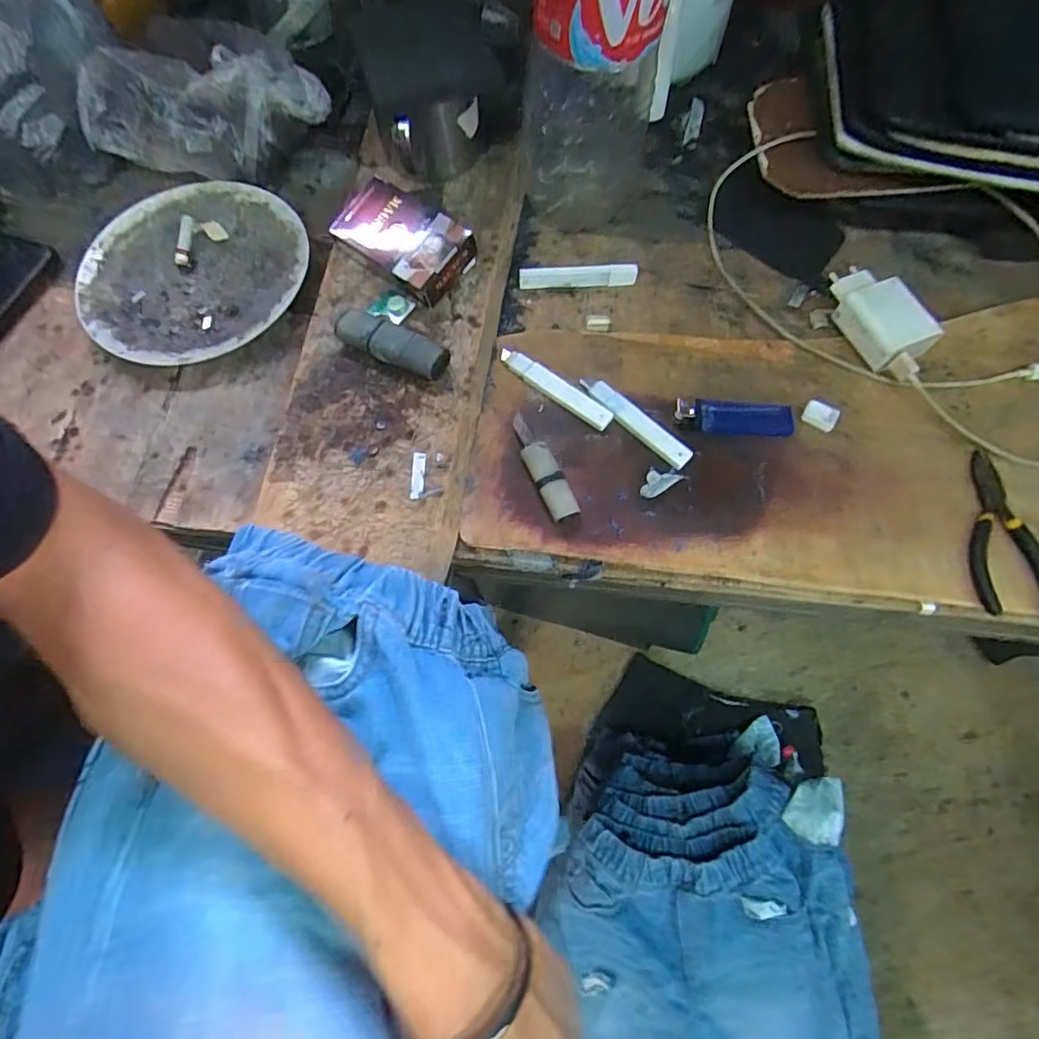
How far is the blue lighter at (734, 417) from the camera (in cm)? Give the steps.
Edges: (674, 415), (795, 423)
Actual size across the line of sight ≈ 8.4 cm
Size in pixels = √((795 − 674)² + (423 − 415)²) = 121 px
Focal length ≈ 580 px
Distance from the camera = focal length × actual size ÷ size in pixels = 580 × 8.4 ÷ 121 = 40.3 cm
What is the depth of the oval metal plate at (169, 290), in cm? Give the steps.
Edges: (75, 274), (306, 274)
Actual size across the line of sight ≈ 17.9 cm
Size in pixels = 306 − 75 = 231 px
Distance from the camera = focal length × actual size ÷ size in pixels = 580 × 17.9 ÷ 231 = 44.9 cm
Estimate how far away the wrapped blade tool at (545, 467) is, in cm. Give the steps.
Edges: (516, 413), (568, 519)
Actual size across the line of sight ≈ 7.9 cm
Size in pixels = √((568 − 516)² + (519 − 413)²) = 118 px
Distance from the camera = focal length × actual size ÷ size in pixels = 580 × 7.9 ÷ 118 = 38.8 cm
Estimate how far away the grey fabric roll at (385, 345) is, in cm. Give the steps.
Edges: (334, 322), (447, 367)
Actual size across the line of sight ≈ 8.5 cm
Size in pixels = √((447 − 334)² + (367 − 322)²) = 122 px
Distance from the camera = focal length × actual size ÷ size in pixels = 580 × 8.5 ÷ 122 = 40.4 cm
